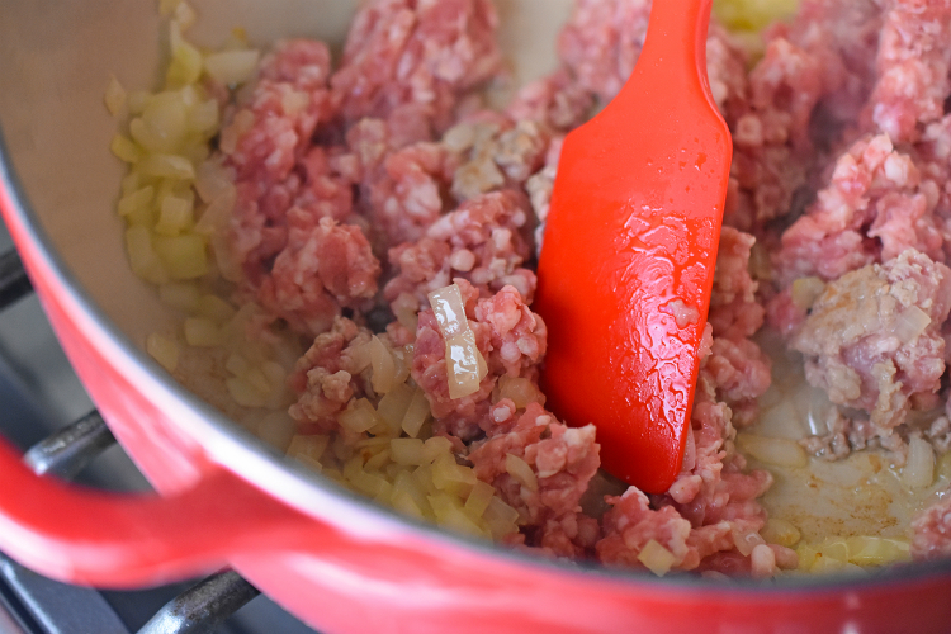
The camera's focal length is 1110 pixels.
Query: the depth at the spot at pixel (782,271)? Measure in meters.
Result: 0.344 meters.
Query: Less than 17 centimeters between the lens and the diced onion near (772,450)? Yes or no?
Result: No.
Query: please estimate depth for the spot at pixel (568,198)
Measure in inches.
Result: 12.8 inches.
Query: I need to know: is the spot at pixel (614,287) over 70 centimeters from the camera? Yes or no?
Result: No.
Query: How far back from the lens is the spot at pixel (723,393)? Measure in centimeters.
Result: 32.5 centimeters.
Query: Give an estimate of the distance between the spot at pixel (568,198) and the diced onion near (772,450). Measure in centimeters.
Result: 9.4 centimeters.
